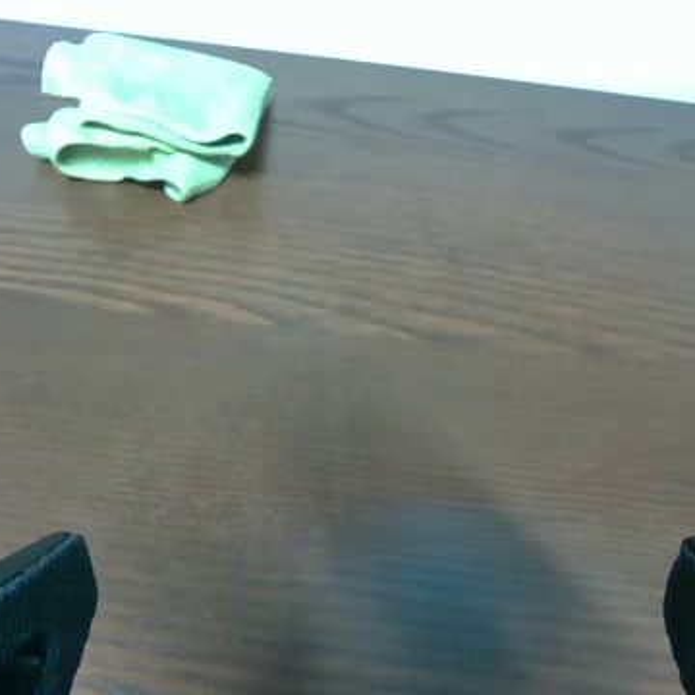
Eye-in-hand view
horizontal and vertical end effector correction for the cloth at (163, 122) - 12.6 centimetres to the left, 3.0 centimetres up.
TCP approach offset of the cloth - 32.1 centimetres.
